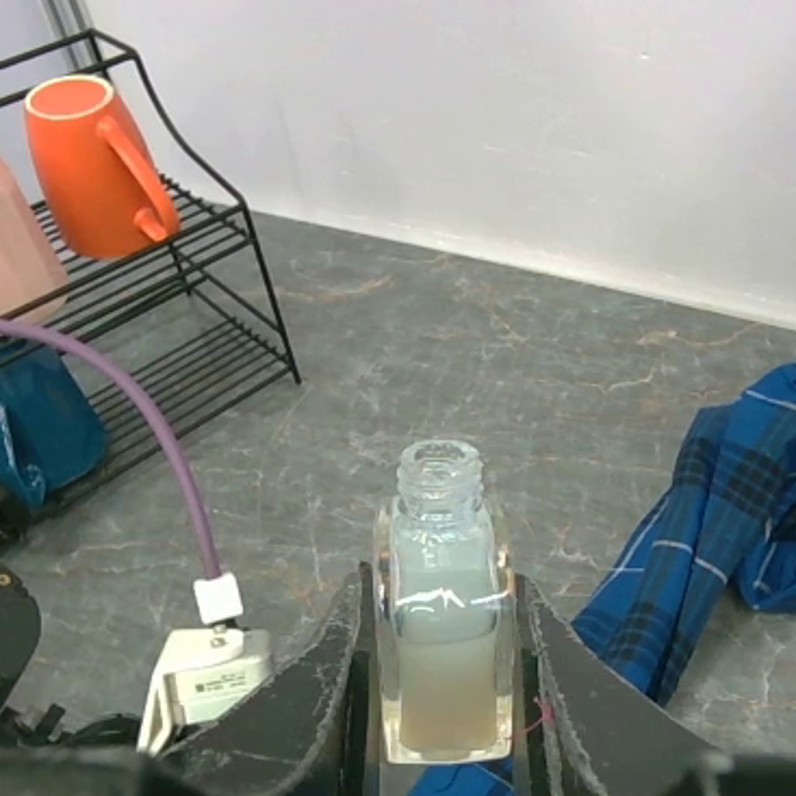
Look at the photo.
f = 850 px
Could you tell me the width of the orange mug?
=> 0.076 m
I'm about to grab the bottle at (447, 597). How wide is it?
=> 0.021 m
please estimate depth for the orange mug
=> 0.586 m
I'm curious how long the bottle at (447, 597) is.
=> 0.054 m
